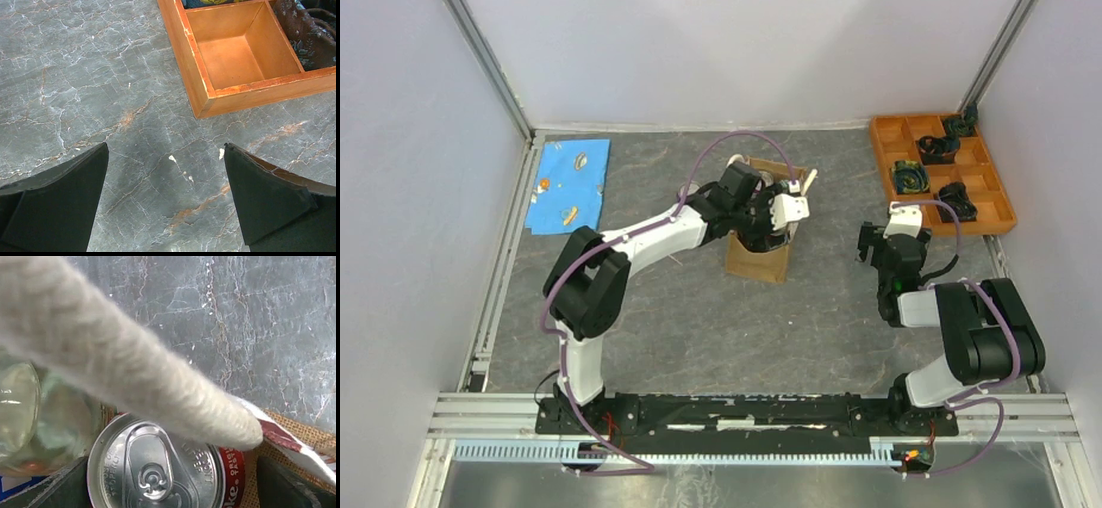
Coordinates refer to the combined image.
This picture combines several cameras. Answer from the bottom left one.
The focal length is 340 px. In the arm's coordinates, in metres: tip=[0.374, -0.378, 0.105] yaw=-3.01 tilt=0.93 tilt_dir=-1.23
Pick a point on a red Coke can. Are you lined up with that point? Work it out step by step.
Red Coke can: pixel (157, 489)
Spot straight below the gripper: (174, 462)
Error right in the image ≈ 0.001 m
Error up in the image ≈ -0.006 m
Image right, in the arm's axes = (cos(yaw), sin(yaw)) = (cos(-3.01), sin(-3.01)) = (-0.991, -0.131)
Image up, in the arm's axes = (-sin(yaw), cos(yaw)) = (0.131, -0.991)
Move = error right × image right + error up × image up = 0.001 × (-0.991, -0.131) + (-0.006) × (0.131, -0.991) = (-0.002, 0.006) m
Goal = tip + move = (0.374, -0.378) + (-0.002, 0.006) = (0.372, -0.372) m
Distance to move = √((-0.002)² + 0.006²) = 0.006 m
Lined up (within 0.02 m)? 0.006 < 0.02, so yes
